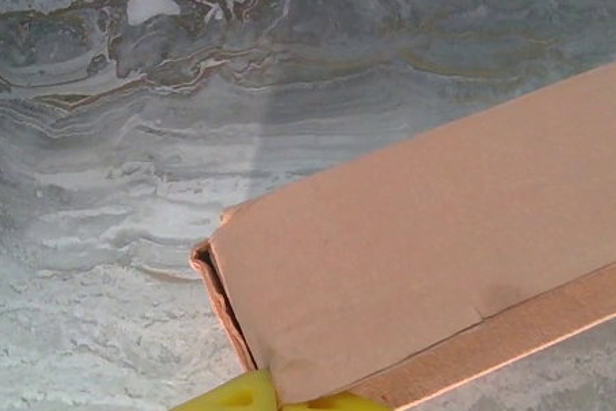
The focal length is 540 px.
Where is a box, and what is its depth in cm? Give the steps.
Pixel: (415, 266)
Edges: (436, 128), (523, 355)
Apparent size = √((523 − 436)² + (355 − 128)²) = 243 px
Real size ≈ 5.0 cm
Distance from the camera = focal length × real size / apparent size = 540 × 5.0 / 243 = 11.1 cm
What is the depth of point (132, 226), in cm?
20.2
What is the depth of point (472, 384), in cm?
19.3
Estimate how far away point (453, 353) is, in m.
0.10
